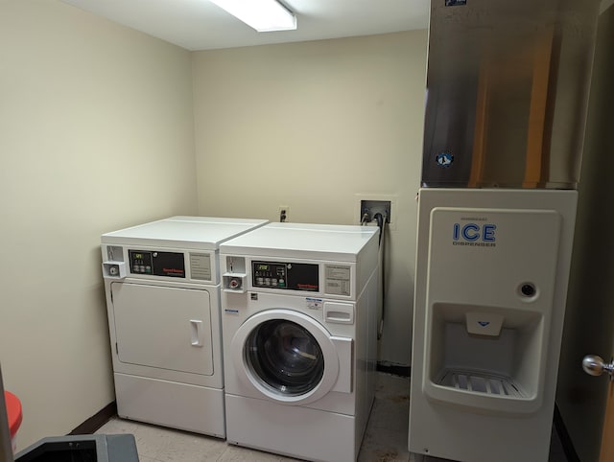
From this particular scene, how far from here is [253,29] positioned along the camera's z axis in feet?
7.76

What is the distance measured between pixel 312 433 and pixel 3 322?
1.45 metres

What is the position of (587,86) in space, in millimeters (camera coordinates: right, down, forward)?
(1005, -517, 1458)

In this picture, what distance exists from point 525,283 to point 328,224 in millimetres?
1332

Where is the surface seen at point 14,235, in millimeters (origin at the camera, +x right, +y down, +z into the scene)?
(-1262, 19, 1759)

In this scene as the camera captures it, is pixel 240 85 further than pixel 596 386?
Yes

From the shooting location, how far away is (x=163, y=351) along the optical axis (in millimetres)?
2129

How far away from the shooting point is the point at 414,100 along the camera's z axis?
2.47m

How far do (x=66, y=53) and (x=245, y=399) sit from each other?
1.90 metres

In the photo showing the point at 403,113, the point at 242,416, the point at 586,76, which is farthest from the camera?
the point at 403,113

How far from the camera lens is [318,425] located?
192cm

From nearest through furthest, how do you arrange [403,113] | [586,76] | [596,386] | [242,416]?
[586,76] < [596,386] < [242,416] < [403,113]

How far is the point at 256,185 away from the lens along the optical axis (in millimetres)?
2900

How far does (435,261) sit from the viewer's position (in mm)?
1633

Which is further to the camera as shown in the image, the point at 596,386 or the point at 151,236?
the point at 151,236

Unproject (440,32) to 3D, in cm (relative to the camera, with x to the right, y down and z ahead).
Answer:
(51, -75, 154)

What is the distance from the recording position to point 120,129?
7.57 ft

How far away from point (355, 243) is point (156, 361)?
1221 millimetres

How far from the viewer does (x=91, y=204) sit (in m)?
2.13

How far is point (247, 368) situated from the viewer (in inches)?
76.7

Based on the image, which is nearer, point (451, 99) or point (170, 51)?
point (451, 99)

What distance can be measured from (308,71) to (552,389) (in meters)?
2.19

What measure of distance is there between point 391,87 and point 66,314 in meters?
2.21
